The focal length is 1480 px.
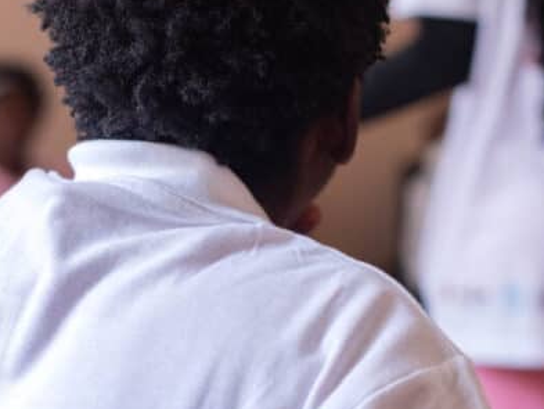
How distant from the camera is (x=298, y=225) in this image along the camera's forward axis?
0.85 meters

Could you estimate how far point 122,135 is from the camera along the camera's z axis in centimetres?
79

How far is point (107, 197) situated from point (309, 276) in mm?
116

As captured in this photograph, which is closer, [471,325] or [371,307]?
[371,307]

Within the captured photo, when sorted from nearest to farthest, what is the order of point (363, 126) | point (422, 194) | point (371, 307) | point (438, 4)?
point (371, 307), point (363, 126), point (438, 4), point (422, 194)

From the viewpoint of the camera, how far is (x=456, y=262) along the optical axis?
159 cm

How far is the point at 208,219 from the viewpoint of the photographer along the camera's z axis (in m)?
0.74

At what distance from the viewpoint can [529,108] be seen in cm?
156

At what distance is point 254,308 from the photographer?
0.69m

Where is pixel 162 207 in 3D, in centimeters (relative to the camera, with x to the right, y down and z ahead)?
(-5, 0, 74)

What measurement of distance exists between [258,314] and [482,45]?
921 mm

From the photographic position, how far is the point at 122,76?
2.52 feet

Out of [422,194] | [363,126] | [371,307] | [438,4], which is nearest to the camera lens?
[371,307]

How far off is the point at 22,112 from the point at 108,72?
2.92 metres

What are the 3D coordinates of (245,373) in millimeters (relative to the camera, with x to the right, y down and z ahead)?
(-12, 77, 672)

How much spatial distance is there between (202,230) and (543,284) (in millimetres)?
892

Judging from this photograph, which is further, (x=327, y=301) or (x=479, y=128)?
(x=479, y=128)

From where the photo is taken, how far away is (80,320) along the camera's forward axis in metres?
0.70

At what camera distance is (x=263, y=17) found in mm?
741

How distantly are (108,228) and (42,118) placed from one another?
9.23 feet

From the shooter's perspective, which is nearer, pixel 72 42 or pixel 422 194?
pixel 72 42

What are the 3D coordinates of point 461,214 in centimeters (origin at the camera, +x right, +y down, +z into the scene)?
(20, 1, 159)

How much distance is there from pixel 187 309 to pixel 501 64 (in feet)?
3.02
